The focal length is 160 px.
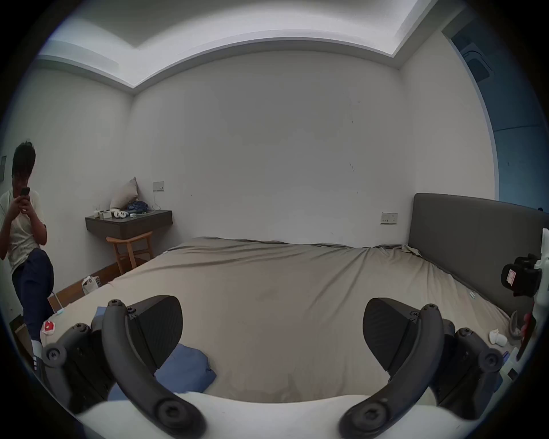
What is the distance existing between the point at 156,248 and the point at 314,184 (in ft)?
5.851

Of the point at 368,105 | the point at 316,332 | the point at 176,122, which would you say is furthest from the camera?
the point at 176,122

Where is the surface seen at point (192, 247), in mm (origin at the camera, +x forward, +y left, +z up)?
(1116, 617, -207)

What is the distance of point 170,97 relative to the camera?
1186 millimetres

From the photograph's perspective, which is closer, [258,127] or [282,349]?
[282,349]

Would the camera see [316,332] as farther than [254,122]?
No

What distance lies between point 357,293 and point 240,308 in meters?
0.508

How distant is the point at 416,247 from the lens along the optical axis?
1.029 metres

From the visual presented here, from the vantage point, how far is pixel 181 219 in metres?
1.402

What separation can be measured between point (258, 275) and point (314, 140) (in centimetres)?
104.4

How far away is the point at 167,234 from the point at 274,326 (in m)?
1.516

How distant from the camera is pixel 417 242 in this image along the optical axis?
1018 mm

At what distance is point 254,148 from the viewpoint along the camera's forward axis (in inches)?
47.68

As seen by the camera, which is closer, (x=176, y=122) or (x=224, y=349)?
(x=224, y=349)

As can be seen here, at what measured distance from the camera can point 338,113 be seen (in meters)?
1.076

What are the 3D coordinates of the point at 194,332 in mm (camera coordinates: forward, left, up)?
(394, 253, -356)

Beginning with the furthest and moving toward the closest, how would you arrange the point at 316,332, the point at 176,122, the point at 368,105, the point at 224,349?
the point at 176,122, the point at 368,105, the point at 316,332, the point at 224,349

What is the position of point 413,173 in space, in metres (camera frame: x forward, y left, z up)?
(1.069, -1.238, 0.416)

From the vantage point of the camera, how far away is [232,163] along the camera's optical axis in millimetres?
1253

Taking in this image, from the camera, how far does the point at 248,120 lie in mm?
1171

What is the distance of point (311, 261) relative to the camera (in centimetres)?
97.9

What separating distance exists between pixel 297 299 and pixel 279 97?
4.688 ft

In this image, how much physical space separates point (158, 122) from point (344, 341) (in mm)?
2229
